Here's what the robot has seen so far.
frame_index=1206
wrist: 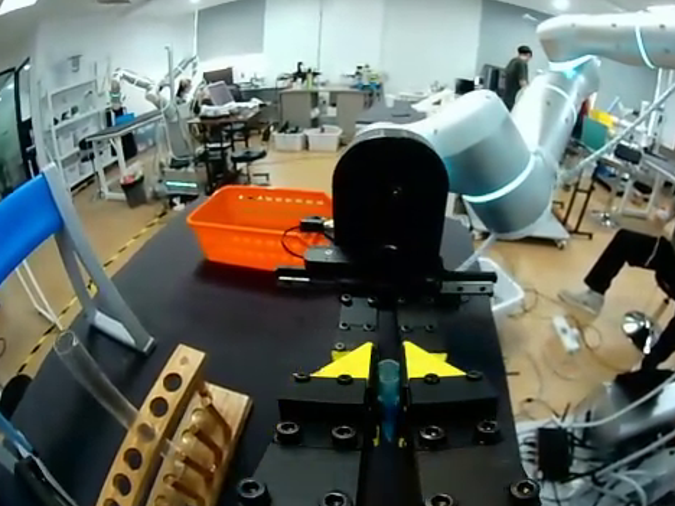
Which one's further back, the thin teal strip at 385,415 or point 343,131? Point 343,131.
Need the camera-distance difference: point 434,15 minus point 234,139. 63 cm.
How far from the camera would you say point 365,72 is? 338 cm.
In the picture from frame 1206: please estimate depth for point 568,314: 131 cm.
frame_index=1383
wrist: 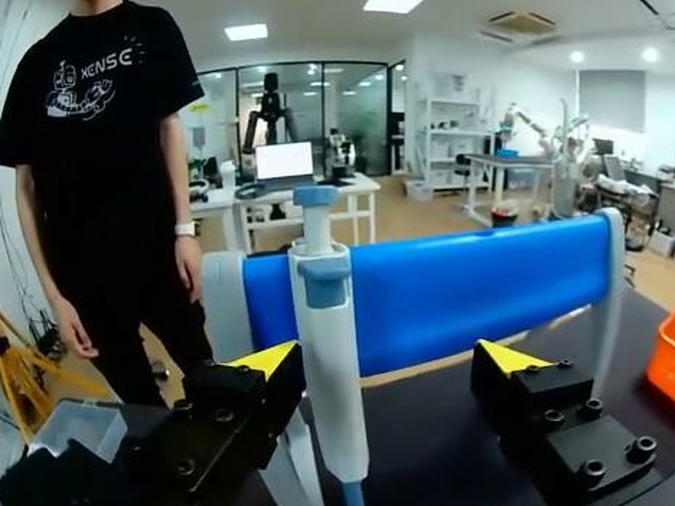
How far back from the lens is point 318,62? 488 cm.
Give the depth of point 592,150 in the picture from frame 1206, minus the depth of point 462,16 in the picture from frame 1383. -118 cm.
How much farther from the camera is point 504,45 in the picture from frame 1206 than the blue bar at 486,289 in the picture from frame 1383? 347 cm.
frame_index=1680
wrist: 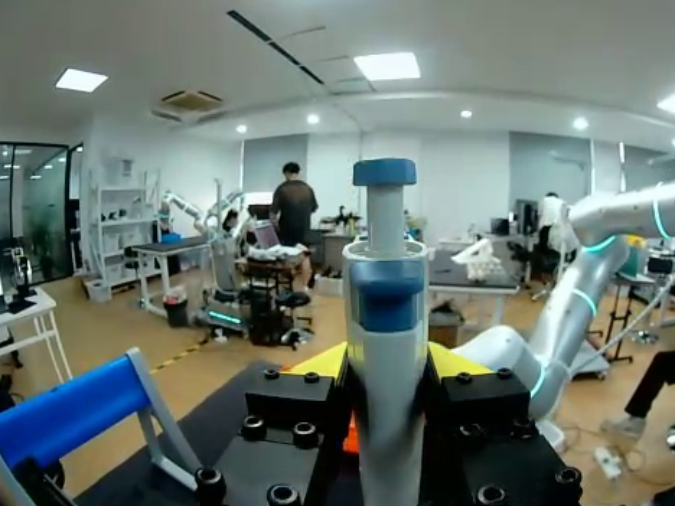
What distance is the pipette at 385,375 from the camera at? 9 cm.
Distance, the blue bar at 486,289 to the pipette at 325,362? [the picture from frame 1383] 10 cm.
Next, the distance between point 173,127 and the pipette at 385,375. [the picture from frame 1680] 565 cm.
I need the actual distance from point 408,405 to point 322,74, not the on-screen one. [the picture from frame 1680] 354 cm.
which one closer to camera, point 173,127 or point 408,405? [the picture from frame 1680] Point 408,405.
